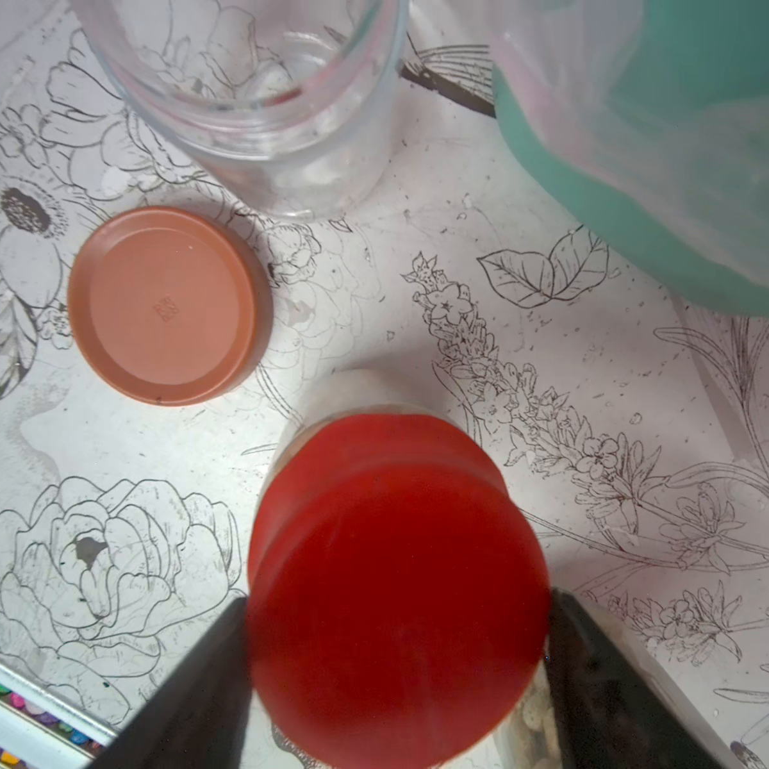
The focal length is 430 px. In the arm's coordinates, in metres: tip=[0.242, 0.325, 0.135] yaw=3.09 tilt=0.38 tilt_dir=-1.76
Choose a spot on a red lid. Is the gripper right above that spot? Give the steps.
Red lid: at (396, 626)
Spot straight below the gripper: (403, 624)
Error right in the image ≈ -0.002 m
Error up in the image ≈ 0.006 m
Image right, in the arm's axes = (cos(yaw), sin(yaw)) = (cos(3.09), sin(3.09)) = (-0.999, 0.052)
Image up, in the arm's axes = (-sin(yaw), cos(yaw)) = (-0.052, -0.999)
Move = error right × image right + error up × image up = -0.002 × (-0.999, 0.052) + 0.006 × (-0.052, -0.999) = (0.002, -0.006) m
New position = tip + move = (0.242, 0.325) + (0.002, -0.006) = (0.244, 0.319) m
Length of the move = √(0.002² + (-0.006)²) = 0.006 m
Lined up (within 0.02 m)? 0.006 < 0.02, so yes
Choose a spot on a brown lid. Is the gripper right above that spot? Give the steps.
Brown lid: at (170, 292)
Spot straight below the gripper: (403, 624)
Error right in the image ≈ -0.097 m
Error up in the image ≈ 0.076 m
Image right, in the arm's axes = (cos(yaw), sin(yaw)) = (cos(3.09), sin(3.09)) = (-0.999, 0.052)
Image up, in the arm's axes = (-sin(yaw), cos(yaw)) = (-0.052, -0.999)
Move = error right × image right + error up × image up = -0.097 × (-0.999, 0.052) + 0.076 × (-0.052, -0.999) = (0.093, -0.081) m
New position = tip + move = (0.242, 0.325) + (0.093, -0.081) = (0.335, 0.244) m
Length of the move = √(0.093² + (-0.081)²) = 0.123 m
Lined up (within 0.02 m)? 0.123 ≥ 0.02, so no
